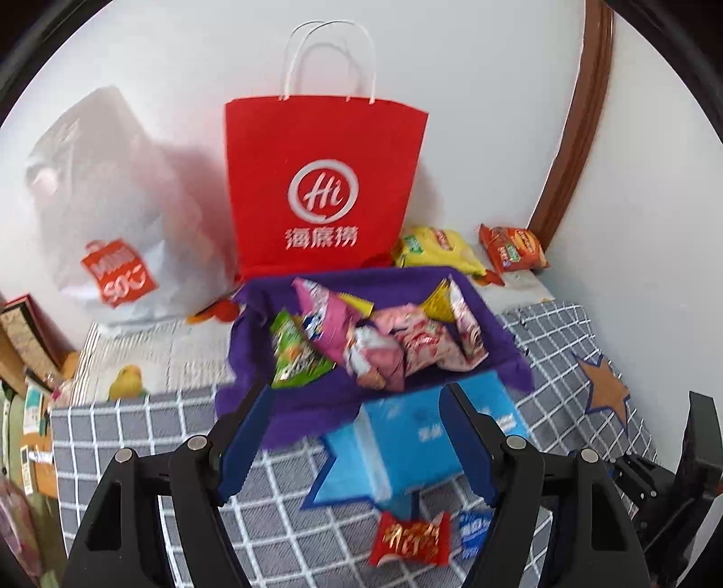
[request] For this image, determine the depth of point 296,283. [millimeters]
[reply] I'd estimate 322 mm.
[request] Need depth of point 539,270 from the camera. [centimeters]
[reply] It's 64.5 cm away.
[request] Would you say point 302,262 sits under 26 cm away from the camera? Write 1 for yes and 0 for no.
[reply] 0
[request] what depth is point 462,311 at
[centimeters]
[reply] Point 462,311 sits about 34.2 cm away.
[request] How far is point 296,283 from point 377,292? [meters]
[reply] Somewhere around 0.137 m.
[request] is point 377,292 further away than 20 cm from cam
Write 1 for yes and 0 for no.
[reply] 1
